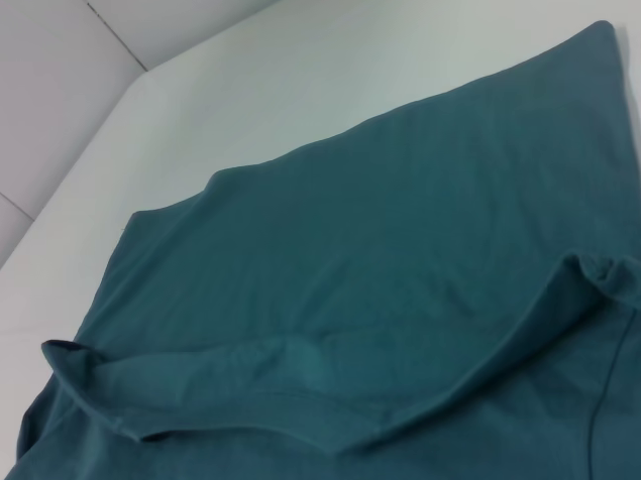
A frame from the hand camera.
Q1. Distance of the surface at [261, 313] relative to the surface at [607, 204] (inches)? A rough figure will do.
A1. 10 in

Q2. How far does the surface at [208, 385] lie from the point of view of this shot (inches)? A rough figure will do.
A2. 17 in

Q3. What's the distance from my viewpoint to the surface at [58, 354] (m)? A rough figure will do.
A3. 0.55 m

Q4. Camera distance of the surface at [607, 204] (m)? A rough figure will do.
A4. 0.34 m

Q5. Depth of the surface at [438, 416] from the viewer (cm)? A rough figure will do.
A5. 31 cm

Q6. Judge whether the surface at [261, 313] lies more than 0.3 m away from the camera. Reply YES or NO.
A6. YES

